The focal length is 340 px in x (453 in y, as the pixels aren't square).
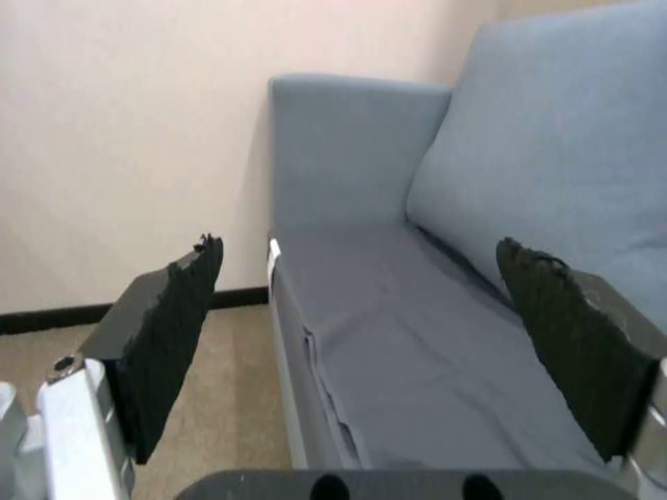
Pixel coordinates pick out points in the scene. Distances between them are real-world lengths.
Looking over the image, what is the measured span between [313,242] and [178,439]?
45.7cm

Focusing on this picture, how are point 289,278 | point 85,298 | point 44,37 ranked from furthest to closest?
1. point 85,298
2. point 44,37
3. point 289,278

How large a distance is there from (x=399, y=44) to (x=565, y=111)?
590 millimetres

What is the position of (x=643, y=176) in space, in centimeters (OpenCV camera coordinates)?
(44.3, -8.2, 48.6)

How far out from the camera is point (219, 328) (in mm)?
1059

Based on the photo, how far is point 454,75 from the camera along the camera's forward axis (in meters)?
1.138

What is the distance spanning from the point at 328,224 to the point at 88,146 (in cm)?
66.8

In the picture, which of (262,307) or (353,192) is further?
(262,307)

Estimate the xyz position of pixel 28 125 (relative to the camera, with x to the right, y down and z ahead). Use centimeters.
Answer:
(-78.3, -24.1, 85.0)

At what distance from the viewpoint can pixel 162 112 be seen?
93.2 cm

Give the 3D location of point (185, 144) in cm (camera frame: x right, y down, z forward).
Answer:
(-43.6, -23.3, 97.1)

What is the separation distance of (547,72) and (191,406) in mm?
960

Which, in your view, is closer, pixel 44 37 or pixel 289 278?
pixel 289 278

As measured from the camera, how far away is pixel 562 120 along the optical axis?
0.600 m

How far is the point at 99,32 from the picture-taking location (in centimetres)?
84.0

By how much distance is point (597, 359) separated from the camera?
8.3cm

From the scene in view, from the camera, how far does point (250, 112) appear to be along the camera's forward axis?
3.283 ft

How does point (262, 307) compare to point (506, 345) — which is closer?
point (506, 345)

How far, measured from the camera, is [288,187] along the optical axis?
91.9 cm

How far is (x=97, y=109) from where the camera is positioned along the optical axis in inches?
34.84

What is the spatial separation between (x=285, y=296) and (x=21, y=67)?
0.801 metres

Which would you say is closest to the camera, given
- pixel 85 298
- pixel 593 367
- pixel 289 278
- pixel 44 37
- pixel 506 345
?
pixel 593 367

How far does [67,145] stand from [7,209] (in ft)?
0.657
